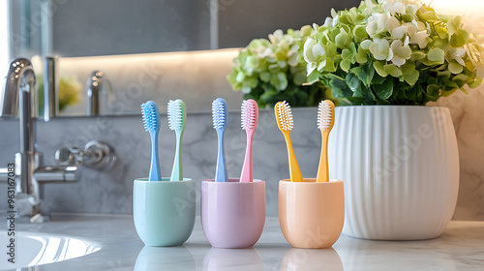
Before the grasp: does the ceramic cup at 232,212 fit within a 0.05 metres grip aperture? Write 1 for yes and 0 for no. 0
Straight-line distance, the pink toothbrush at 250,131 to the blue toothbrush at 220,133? 0.039 metres
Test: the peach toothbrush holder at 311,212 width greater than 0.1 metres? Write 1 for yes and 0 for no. 0
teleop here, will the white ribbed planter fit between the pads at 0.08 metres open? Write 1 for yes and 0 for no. 0
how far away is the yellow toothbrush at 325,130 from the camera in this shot 1.074 metres
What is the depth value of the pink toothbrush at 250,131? 1.065 metres
